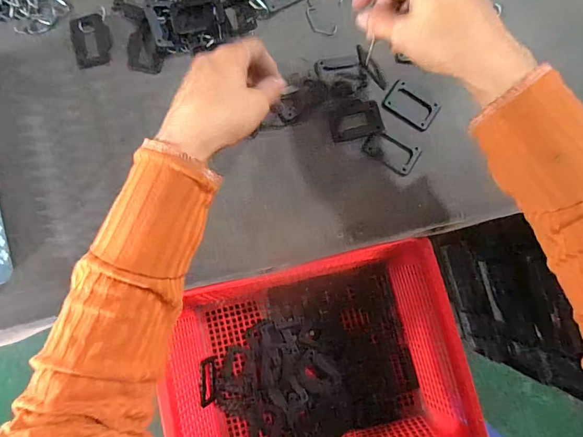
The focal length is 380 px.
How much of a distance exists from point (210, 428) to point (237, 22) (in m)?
0.45

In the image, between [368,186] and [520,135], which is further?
[368,186]

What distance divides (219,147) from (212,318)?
0.29 m

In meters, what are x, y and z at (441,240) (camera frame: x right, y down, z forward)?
(0.339, 0.050, 0.862)

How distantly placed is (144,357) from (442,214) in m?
0.29

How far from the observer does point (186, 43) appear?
1.273 ft

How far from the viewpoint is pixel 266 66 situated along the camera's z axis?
314 millimetres

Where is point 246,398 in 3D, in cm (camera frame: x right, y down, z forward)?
(-5.5, 21.8, 46.1)

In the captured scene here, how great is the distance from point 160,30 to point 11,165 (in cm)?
19.8

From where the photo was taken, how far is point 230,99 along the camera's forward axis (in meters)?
0.26

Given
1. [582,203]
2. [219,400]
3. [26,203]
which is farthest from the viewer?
[219,400]

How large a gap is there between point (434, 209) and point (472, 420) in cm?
21.1

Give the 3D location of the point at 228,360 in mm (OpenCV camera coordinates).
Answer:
(-78, 175, 469)

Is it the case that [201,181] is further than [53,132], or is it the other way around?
[53,132]

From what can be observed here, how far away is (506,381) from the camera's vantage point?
0.96 meters

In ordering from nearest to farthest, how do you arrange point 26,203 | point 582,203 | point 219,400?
point 582,203
point 26,203
point 219,400

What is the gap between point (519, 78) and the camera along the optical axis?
0.23 m

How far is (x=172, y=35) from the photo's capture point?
38.6 cm

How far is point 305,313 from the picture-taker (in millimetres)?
478

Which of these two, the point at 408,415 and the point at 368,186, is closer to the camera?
the point at 368,186

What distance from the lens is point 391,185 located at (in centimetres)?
37.5

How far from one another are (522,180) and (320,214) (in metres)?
0.17

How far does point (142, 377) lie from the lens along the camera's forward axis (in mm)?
259
